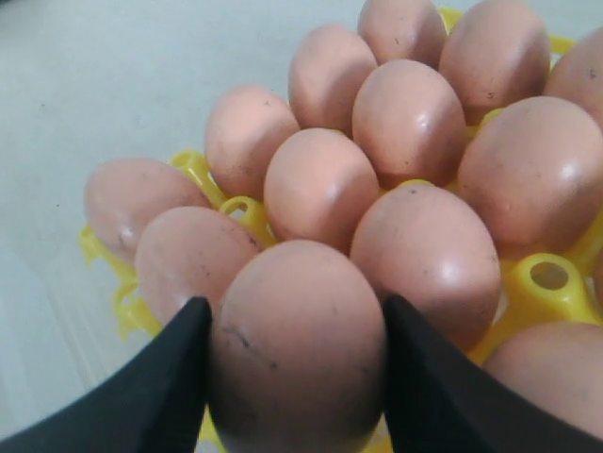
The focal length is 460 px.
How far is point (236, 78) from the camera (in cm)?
34.5
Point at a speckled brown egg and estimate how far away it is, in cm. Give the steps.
Position in the image: (250, 123)
Opposite edges: (220, 187), (270, 91)
Size in pixels = sqrt((270 - 220)^2 + (187 - 91)^2) = 108 px
Physical size ≈ 4.5 cm
Distance = focal length * physical size / size in pixels = 460 * 4.5 / 108 = 19.2 cm
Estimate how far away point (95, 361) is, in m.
0.21
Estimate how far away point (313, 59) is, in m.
0.20
